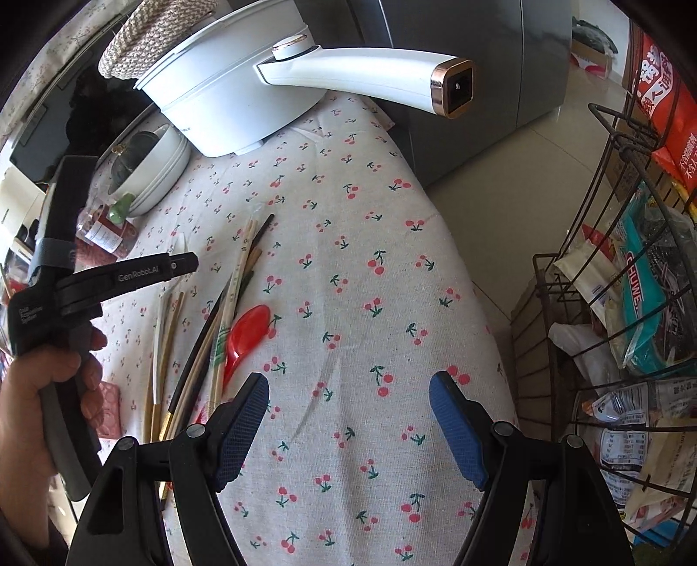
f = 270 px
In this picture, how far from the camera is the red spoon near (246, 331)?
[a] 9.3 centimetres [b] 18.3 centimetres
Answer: b
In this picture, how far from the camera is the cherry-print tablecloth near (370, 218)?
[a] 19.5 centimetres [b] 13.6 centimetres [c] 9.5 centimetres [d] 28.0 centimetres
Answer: a
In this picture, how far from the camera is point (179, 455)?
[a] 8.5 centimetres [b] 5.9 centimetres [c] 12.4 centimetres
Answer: b
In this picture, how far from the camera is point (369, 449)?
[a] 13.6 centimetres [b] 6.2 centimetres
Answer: a
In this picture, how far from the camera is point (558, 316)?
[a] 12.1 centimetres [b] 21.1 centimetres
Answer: b
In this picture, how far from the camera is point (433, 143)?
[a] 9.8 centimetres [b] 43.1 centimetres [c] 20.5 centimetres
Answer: b
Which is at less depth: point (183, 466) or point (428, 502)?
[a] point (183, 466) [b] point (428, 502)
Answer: a
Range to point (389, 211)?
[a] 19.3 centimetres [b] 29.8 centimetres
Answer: a
